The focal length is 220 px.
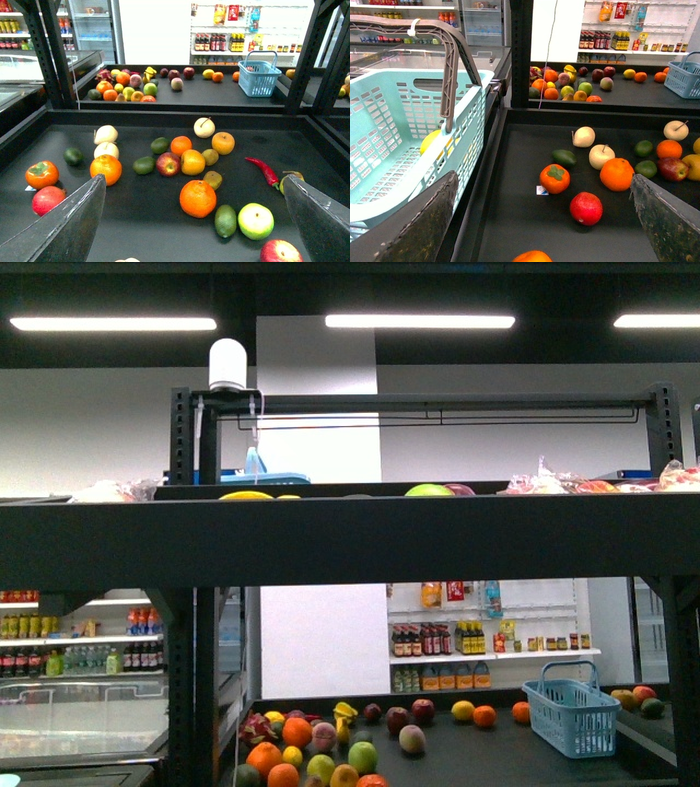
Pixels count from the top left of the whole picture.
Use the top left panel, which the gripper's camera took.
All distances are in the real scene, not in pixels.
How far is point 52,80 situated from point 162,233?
2.562 feet

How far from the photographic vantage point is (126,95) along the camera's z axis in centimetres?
120.9

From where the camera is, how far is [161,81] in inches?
62.46

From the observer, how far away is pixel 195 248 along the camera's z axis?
519 mm

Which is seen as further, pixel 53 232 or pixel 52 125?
pixel 52 125

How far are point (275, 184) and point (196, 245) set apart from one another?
32.1cm

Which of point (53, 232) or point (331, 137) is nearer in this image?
point (53, 232)

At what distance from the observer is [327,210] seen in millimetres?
74

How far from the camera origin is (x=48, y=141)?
2.947ft

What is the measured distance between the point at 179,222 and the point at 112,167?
0.25 metres

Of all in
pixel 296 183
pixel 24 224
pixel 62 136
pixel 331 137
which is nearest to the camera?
pixel 296 183

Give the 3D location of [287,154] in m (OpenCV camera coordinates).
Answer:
(0.437, 0.080, 0.840)

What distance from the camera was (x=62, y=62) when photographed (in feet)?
3.04

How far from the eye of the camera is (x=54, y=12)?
855mm

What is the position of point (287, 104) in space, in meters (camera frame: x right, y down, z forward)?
(0.541, -0.140, 1.036)

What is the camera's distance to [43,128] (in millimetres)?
956

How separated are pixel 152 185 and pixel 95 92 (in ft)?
2.50

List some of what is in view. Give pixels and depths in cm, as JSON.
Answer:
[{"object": "black shelf", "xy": [306, 148], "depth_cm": 86.9}]
